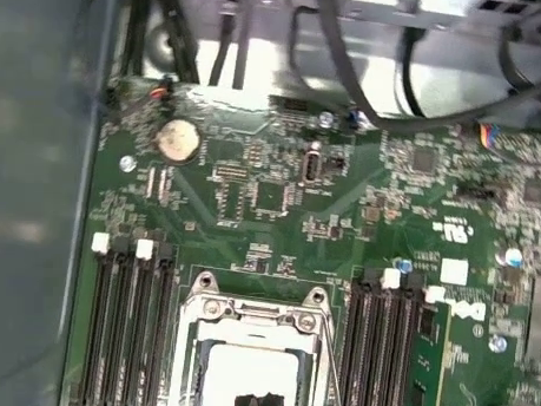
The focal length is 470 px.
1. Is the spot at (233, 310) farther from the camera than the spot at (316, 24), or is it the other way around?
The spot at (316, 24)
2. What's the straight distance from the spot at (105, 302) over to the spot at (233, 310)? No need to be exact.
6 centimetres
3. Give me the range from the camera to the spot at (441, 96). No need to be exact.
26 centimetres
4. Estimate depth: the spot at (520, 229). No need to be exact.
25 centimetres
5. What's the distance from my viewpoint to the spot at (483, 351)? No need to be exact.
24 centimetres
